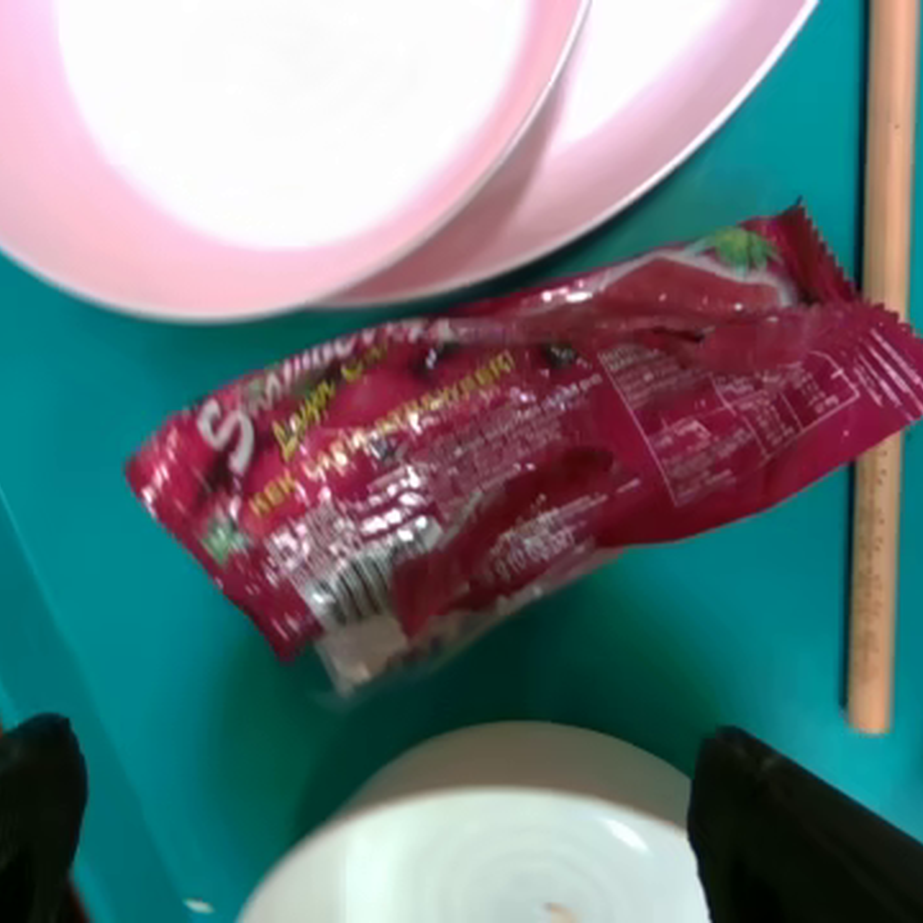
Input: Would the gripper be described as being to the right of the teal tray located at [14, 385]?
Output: yes
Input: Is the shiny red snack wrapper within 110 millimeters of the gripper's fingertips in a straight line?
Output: yes
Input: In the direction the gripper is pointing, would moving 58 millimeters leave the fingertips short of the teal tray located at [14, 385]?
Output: yes
